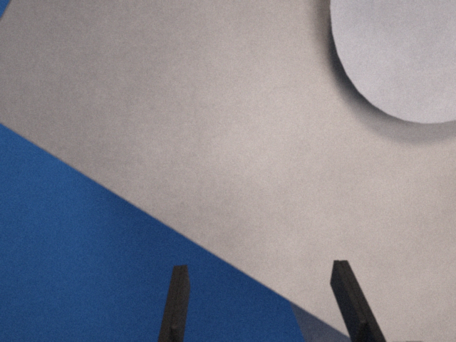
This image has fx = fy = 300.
Question: How far forward along the gripper's pointing direction does the spot at pixel x=303, y=141 sit relative to the gripper's fingertips?
Answer: roughly 9.0 cm

Question: How far forward along the gripper's pointing direction does the spot at pixel x=374, y=126 sit relative to the gripper's fingertips?
Answer: roughly 9.6 cm

Question: How far forward along the gripper's pointing direction does the spot at pixel x=211, y=89 sit relative to the gripper's fingertips?
Answer: roughly 9.2 cm

Question: Which horizontal and vertical shift centers the end effector on the spot at pixel x=374, y=126?
Answer: right: 8.4 cm, then up: 3.4 cm

Question: How far left or right should I steer the arm to line up with the spot at pixel x=303, y=141?
Answer: right: 3.6 cm

Question: What's the left-right separation from the fingertips to the spot at pixel x=211, y=89?
Answer: left: 2.4 cm

Question: Per the end effector's camera, does it need to go up or down to point at the spot at pixel x=211, y=89?
Answer: up

Question: Looking through the gripper camera, what's the vertical distance between the gripper's aim line and the spot at pixel x=303, y=141?
Answer: up: 2.6 cm

